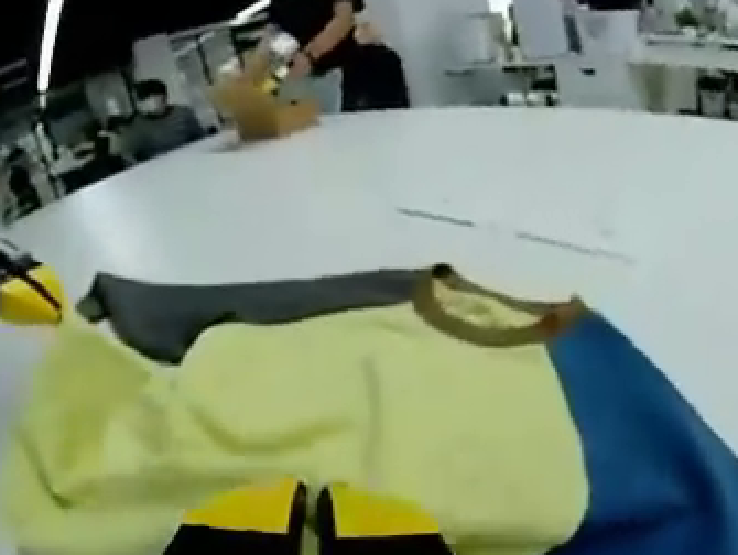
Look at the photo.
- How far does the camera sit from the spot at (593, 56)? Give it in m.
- 1.934 m
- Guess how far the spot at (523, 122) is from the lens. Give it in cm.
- 86.3 cm
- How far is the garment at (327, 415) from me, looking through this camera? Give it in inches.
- 10.6 in
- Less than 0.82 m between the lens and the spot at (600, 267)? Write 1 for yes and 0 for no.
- 1
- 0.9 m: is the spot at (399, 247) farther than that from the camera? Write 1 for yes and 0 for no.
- 0
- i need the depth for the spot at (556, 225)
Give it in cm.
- 43.5 cm
